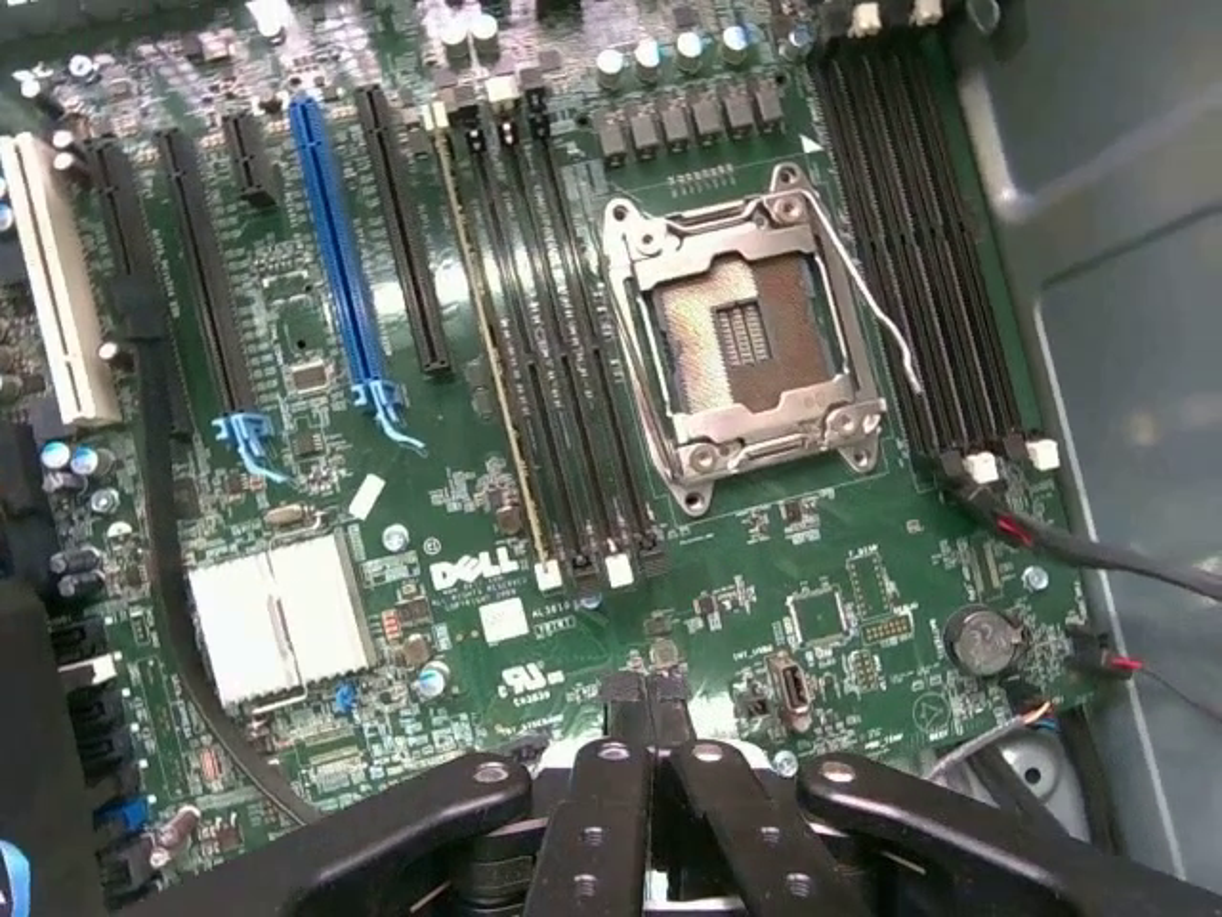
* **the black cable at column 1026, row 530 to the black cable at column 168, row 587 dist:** 25.1 centimetres
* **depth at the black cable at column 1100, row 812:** 25.7 centimetres
